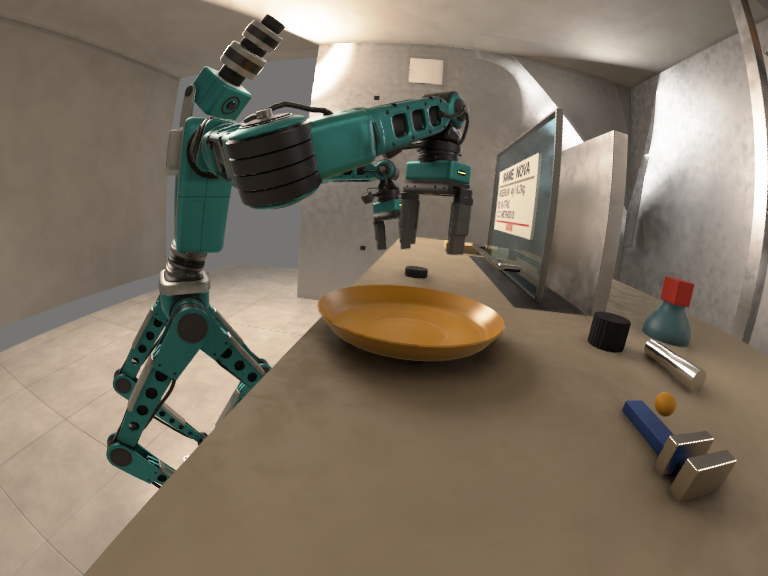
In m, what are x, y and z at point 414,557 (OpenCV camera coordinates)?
(0.017, 0.147, 0.140)

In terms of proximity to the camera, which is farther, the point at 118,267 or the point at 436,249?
the point at 118,267

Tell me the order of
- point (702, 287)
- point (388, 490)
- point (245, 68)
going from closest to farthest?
point (388, 490)
point (245, 68)
point (702, 287)

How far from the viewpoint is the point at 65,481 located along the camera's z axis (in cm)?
65.2

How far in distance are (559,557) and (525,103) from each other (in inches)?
126.95

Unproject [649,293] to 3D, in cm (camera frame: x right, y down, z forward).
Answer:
(223.0, 4.6, 217.7)

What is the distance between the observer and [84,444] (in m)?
0.859

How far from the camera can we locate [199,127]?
0.461 metres

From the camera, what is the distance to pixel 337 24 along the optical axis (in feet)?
7.241

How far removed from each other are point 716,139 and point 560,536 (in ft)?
8.852

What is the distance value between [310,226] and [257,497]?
300.5cm

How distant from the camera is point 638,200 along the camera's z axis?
2376 mm

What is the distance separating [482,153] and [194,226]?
8.643ft

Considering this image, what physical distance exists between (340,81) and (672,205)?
3076mm

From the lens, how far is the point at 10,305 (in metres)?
1.498

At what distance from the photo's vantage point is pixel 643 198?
2292 millimetres

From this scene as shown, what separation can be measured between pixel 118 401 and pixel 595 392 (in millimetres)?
1819

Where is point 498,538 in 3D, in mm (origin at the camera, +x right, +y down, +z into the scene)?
(68, 149, 151)

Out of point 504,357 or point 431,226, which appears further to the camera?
point 431,226

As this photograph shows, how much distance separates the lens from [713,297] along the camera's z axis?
1411 mm

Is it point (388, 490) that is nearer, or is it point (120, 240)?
point (388, 490)

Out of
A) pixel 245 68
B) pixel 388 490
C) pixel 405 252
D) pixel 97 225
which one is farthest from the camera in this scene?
pixel 97 225

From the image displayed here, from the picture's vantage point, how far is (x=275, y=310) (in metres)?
2.769
